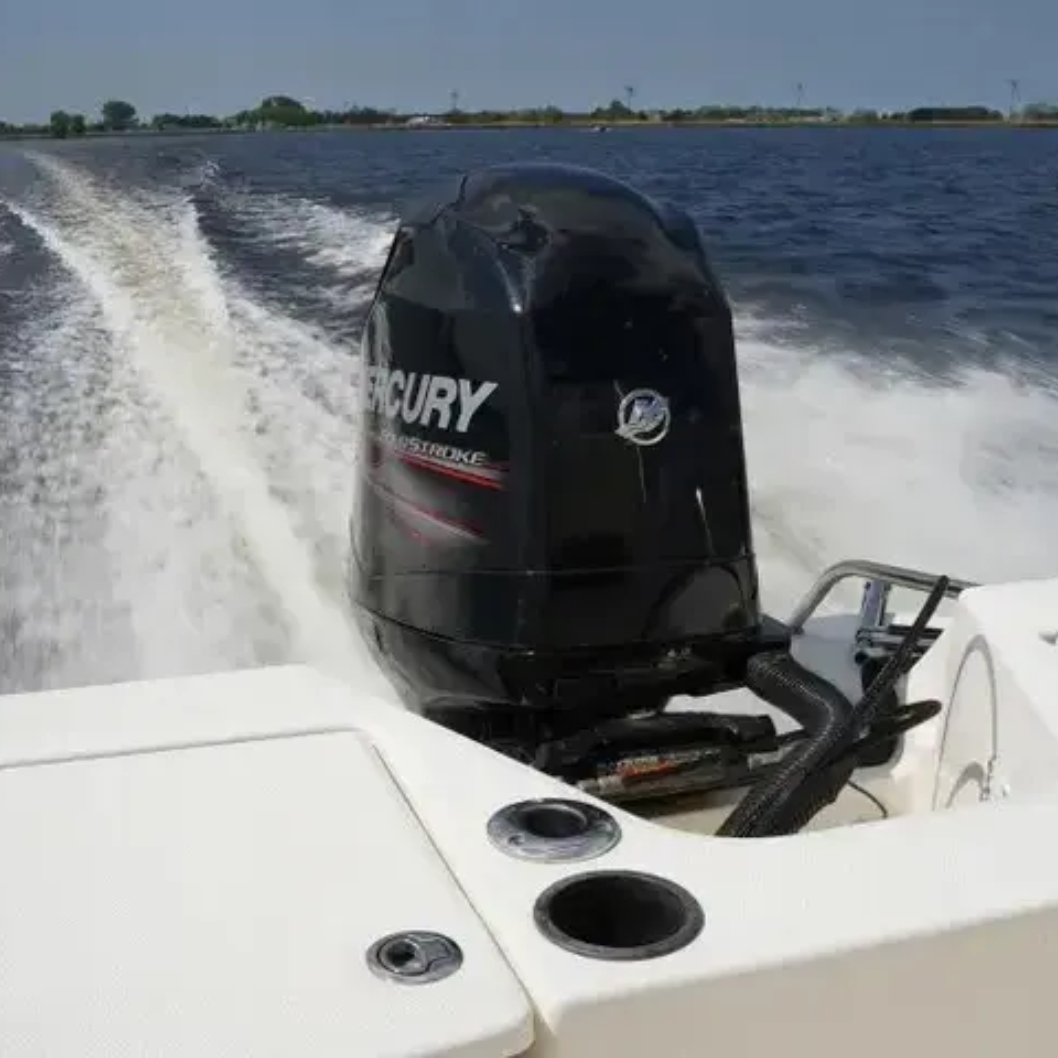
the black corrugated hose seen at (823,737) camera range = 2.2 meters
the mercury logo decal seen at (426,397) camera range = 2.6 meters
point (12,719) camera range = 2.1 meters
the outboard motor camera range = 2.5 meters
point (455,265) camera range = 2.6 meters
point (602,378) camera range = 2.5 meters
